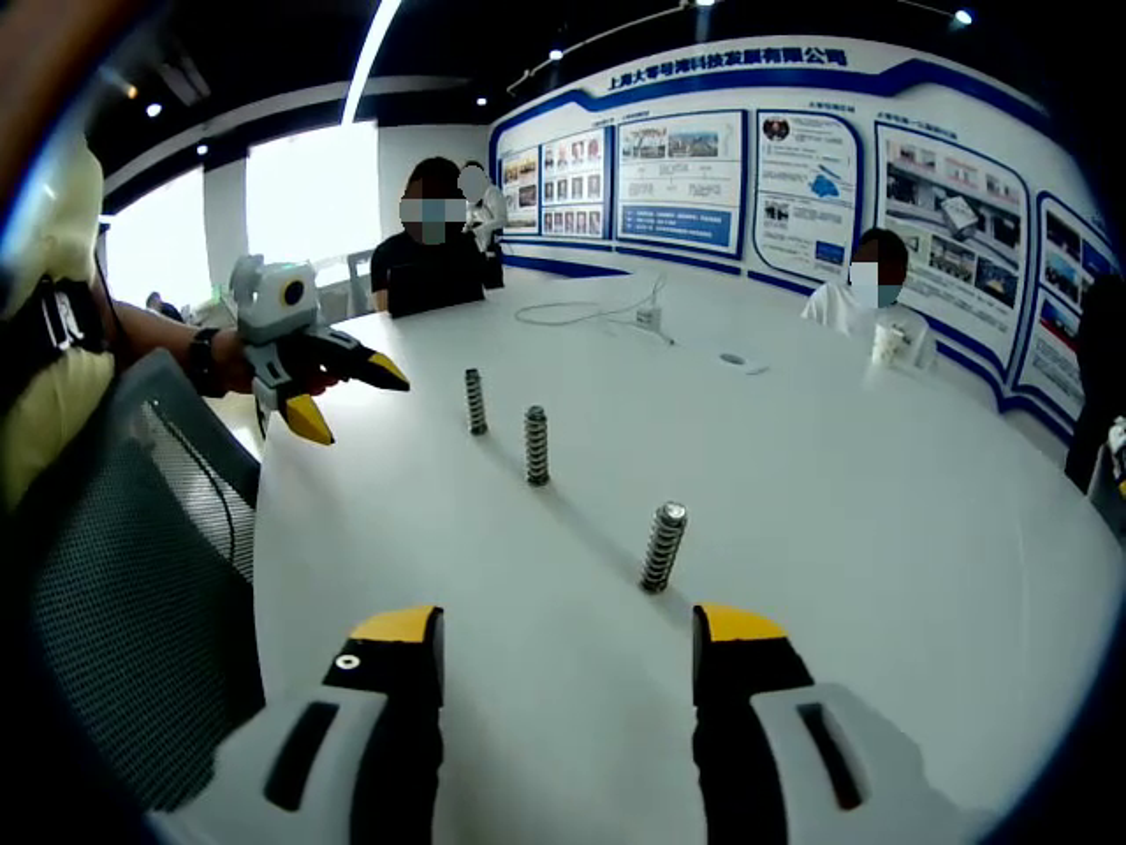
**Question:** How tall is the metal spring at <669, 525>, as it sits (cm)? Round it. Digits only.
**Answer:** 6

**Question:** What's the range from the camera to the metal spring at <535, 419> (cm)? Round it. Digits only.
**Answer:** 24

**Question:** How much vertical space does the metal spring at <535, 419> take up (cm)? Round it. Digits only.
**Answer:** 6

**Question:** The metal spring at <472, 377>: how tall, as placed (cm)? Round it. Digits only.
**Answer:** 5

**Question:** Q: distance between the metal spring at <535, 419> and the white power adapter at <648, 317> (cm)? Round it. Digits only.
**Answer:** 42

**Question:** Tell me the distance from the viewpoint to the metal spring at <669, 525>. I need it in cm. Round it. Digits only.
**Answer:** 16

